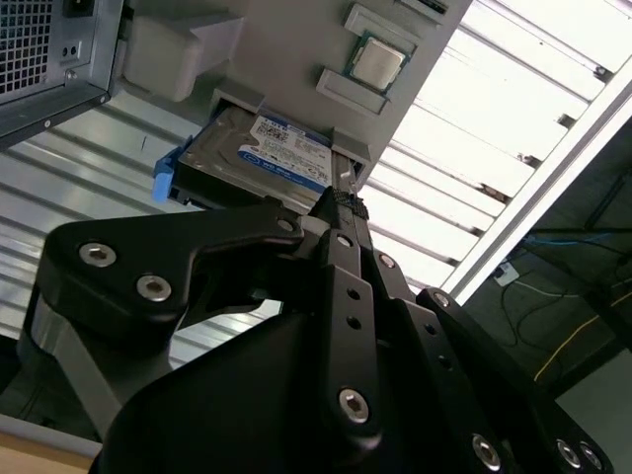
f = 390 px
In this image, the depth of the spot at pixel [525, 74] is roughly 30.6 cm.
Checking the spot at pixel [49, 37] against the spot at pixel [348, 31], the one with less depth is the spot at pixel [49, 37].
From the viewpoint of this photo, the spot at pixel [217, 217] is 10.1 cm away.
Measured point to point, the spot at pixel [180, 188] and the spot at pixel [217, 217] are 10.4 cm apart.
Measured from the camera, the spot at pixel [319, 263] is 11.0 cm away.
